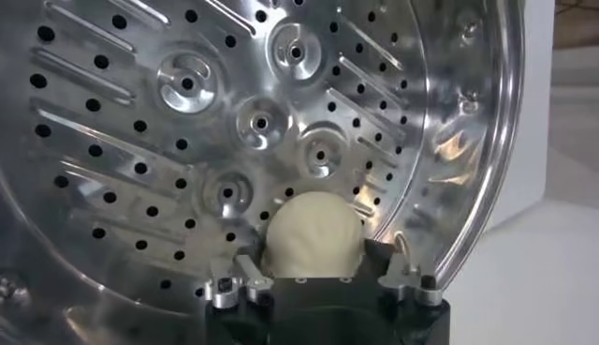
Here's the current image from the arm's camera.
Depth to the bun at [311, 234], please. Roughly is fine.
9 inches

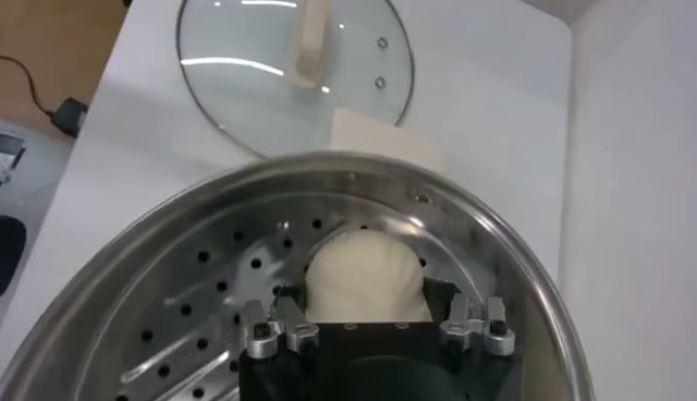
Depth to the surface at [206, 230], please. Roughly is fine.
9 inches

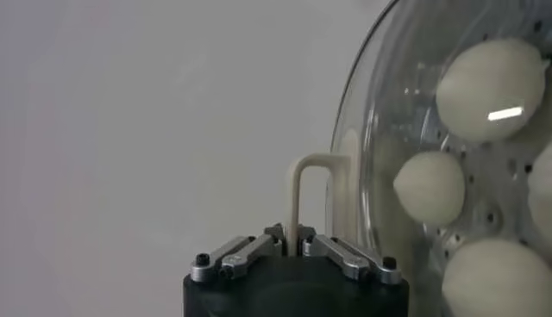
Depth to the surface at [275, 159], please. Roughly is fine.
21 inches

